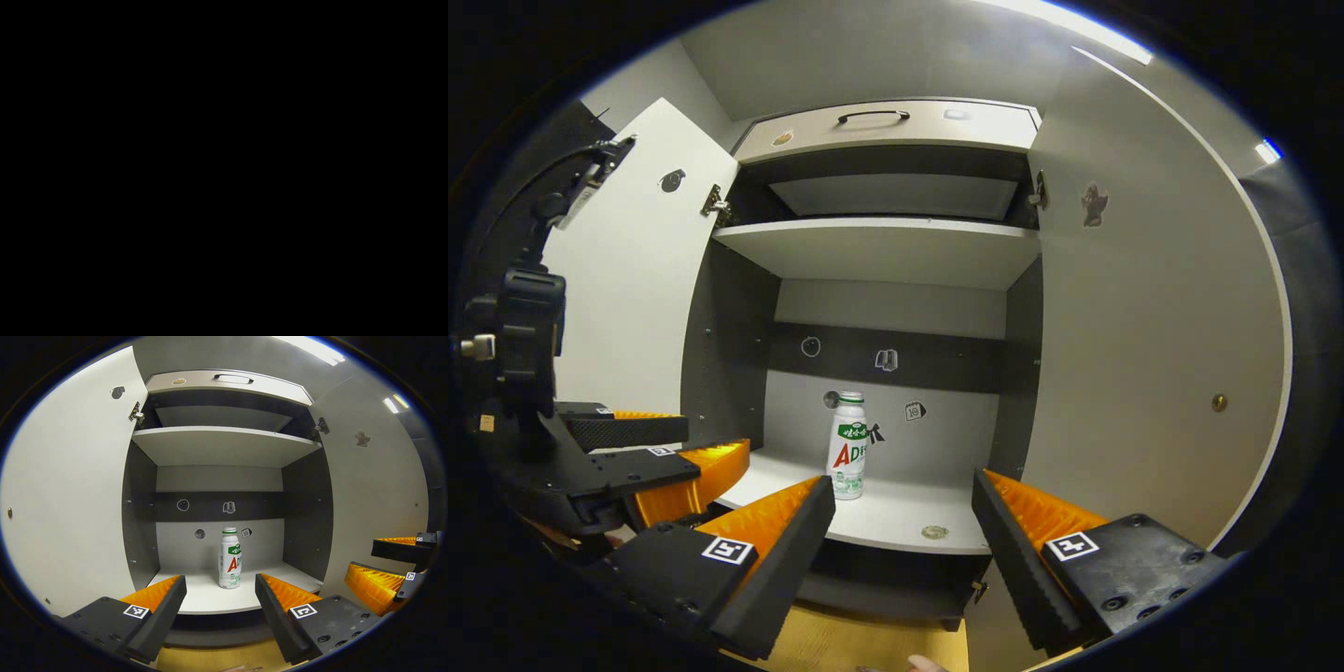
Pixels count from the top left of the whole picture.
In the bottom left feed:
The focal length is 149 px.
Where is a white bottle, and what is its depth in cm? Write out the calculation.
Pixel: (230, 560)
Edges: (218, 557), (242, 558)
Span in the image = sqrt((242 - 218)^2 + (558 - 557)^2) = 24 px
Real span ≈ 6.5 cm
Distance = focal length * real span / span in the image = 149 * 6.5 / 24 = 40.4 cm
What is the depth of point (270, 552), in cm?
56.9
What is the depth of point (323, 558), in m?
0.324
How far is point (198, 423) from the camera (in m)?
0.477
